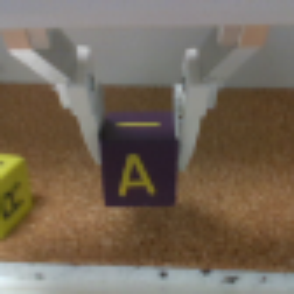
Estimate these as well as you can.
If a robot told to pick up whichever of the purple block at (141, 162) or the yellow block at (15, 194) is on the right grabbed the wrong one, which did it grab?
The yellow block.
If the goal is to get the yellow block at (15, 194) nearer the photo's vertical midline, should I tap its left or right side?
Left.
